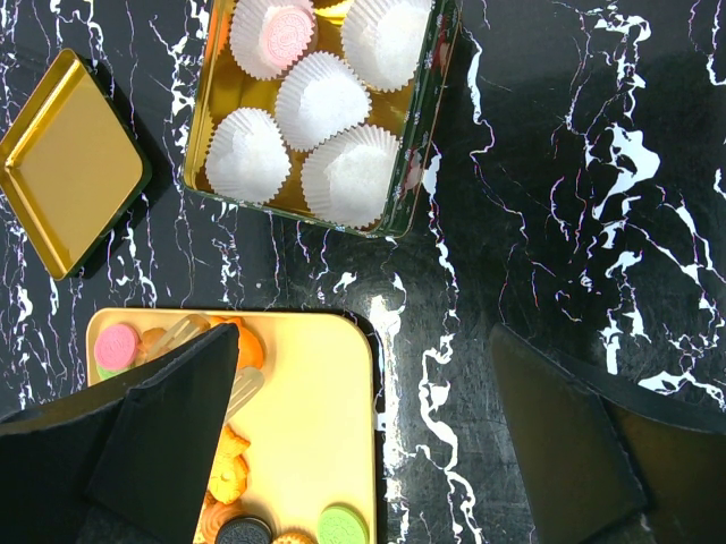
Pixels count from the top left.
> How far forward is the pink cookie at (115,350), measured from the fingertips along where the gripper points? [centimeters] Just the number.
13.7
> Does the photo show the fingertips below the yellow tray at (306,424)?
no
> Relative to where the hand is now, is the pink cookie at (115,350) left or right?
left
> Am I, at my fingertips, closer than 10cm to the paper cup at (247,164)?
no
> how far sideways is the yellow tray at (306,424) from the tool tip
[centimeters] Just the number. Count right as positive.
-4.7
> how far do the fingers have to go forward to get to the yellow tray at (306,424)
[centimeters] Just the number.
5.9
